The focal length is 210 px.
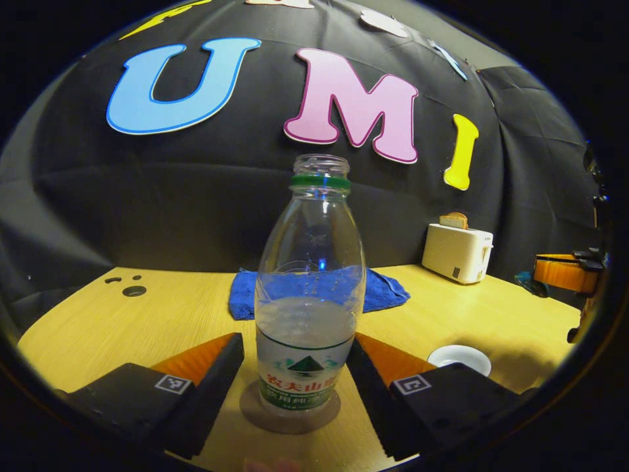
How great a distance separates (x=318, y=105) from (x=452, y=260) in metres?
0.532

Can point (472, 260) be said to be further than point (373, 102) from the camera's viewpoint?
Yes

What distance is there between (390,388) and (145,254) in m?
0.492

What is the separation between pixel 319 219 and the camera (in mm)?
95

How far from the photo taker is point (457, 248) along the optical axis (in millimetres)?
471

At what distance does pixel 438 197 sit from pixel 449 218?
0.075 meters

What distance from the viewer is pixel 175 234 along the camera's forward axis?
0.358m

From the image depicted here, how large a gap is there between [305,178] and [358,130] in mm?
377

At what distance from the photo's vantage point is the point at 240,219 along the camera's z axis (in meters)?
0.387

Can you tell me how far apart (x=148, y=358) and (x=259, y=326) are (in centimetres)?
19.4

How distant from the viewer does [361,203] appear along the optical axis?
0.459 meters

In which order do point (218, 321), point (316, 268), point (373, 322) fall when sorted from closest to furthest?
point (316, 268), point (218, 321), point (373, 322)

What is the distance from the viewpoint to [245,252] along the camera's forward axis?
0.414 metres

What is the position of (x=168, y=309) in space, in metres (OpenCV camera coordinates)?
(-0.227, 0.131, 0.256)

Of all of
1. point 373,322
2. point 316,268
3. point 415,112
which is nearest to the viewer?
point 316,268

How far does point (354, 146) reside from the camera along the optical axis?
1.309 ft

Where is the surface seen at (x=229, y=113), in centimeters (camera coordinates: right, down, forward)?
(-14.7, -25.6, 30.3)

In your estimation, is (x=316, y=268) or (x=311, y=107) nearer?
(x=316, y=268)

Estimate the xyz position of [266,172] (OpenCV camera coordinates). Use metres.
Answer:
(-0.086, -0.133, 0.369)

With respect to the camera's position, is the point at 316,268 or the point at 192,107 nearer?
the point at 316,268

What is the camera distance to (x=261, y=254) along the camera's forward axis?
1.395ft

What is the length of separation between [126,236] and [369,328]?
51.3cm

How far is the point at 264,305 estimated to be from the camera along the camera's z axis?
0.099 m
